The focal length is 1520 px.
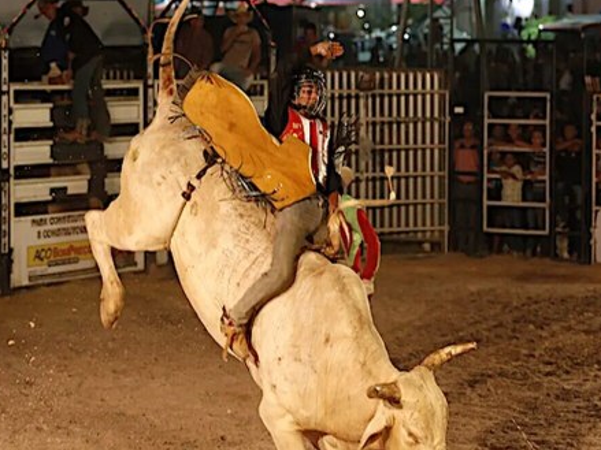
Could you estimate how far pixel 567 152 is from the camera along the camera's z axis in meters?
16.3

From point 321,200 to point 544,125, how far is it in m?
9.54

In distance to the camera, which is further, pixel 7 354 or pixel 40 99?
pixel 40 99

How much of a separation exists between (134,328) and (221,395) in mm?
2420

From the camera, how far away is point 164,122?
8.15 metres

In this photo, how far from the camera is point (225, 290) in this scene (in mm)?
7256

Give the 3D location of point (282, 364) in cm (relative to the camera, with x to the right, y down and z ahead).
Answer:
(-8, 62, 673)

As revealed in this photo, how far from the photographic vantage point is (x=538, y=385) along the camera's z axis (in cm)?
1038

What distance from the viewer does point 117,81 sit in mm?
14776

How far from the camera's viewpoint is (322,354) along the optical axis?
6533mm

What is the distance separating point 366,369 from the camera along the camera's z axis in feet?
20.9

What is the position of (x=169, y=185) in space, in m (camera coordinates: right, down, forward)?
(-0.67, -0.20, 7.77)

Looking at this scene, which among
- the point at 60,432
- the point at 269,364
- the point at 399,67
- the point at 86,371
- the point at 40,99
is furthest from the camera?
the point at 399,67

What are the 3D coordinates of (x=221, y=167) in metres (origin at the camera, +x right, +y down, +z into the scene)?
(-0.40, -0.29, 7.62)

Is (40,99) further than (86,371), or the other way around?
(40,99)

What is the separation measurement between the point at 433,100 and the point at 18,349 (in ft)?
22.0

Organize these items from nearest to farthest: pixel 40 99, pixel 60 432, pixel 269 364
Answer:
pixel 269 364
pixel 60 432
pixel 40 99

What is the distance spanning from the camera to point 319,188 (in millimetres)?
7518

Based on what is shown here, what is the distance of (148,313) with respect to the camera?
1296 cm

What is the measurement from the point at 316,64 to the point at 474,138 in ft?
26.6

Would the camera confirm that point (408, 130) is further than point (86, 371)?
Yes

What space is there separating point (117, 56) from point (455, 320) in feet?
17.5

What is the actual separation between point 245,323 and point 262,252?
359 millimetres
